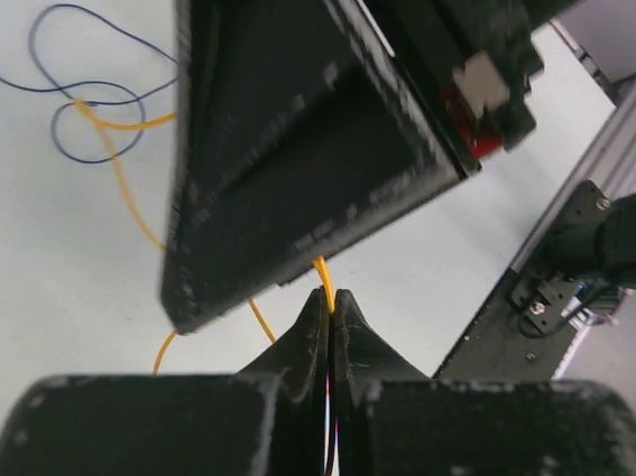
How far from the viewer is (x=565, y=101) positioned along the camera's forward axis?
0.549 meters

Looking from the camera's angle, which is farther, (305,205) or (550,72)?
(550,72)

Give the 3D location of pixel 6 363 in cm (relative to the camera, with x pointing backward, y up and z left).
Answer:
(-33.4, -9.4, 23.4)

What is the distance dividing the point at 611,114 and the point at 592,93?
41 mm

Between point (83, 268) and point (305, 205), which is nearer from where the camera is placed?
point (305, 205)

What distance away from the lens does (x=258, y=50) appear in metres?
0.093

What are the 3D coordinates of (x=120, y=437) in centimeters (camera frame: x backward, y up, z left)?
(-3.2, -1.5, 1.5)

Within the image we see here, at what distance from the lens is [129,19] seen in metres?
0.397

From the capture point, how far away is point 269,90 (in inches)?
3.67

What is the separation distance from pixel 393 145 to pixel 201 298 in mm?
66

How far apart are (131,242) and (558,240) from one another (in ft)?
1.464

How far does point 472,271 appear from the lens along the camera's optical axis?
0.471m

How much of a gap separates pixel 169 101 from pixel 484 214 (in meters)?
0.344

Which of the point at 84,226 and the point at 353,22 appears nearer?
the point at 353,22

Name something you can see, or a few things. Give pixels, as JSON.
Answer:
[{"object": "looped dark blue cable", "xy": [81, 87]}, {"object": "yellow cable", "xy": [324, 276]}]

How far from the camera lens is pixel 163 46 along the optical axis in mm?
403

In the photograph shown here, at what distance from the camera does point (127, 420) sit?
3.3 cm

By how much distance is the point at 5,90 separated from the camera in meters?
0.360
